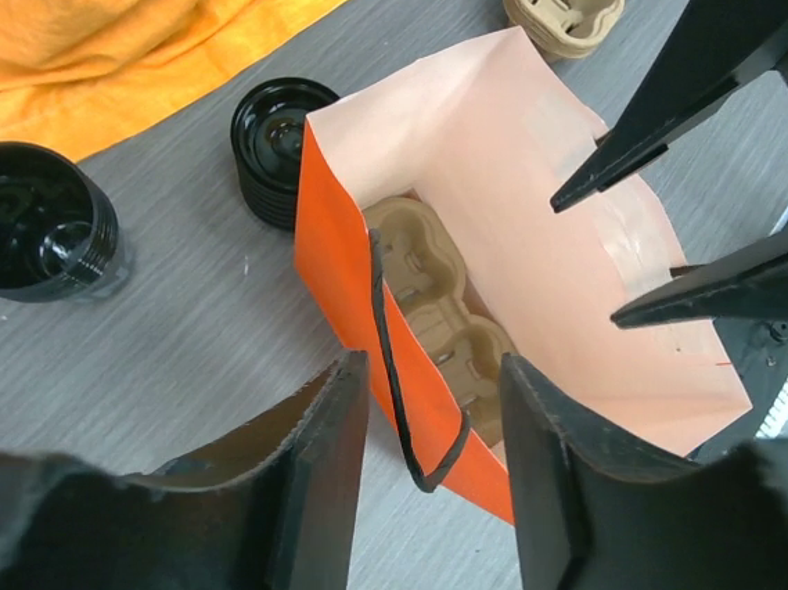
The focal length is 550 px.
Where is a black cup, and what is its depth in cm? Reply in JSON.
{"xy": [269, 115], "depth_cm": 39.4}
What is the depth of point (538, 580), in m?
0.086
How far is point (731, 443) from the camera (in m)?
0.548
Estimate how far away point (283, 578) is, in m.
0.065
